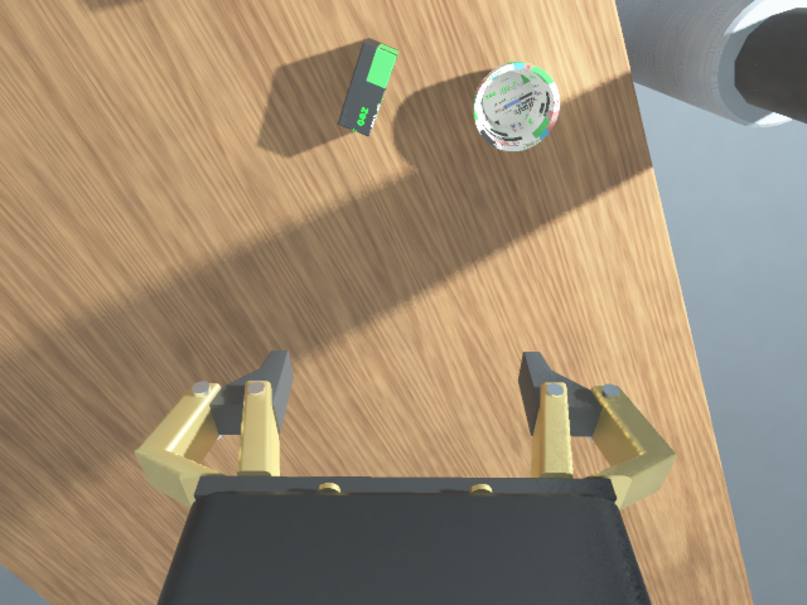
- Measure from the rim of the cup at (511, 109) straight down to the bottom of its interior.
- ~3.9cm.
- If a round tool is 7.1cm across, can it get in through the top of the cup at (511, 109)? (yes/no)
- No.
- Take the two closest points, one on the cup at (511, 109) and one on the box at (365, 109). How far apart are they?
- ~5.9cm.
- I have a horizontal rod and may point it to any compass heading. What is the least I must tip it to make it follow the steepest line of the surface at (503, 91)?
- ~0 degrees.
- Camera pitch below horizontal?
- ~61 degrees.
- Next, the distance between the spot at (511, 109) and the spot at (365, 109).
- ~11.3cm.
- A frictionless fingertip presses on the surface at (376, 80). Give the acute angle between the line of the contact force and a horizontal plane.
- ~90 degrees.
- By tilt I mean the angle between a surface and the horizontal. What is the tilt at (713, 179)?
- ~0 degrees.
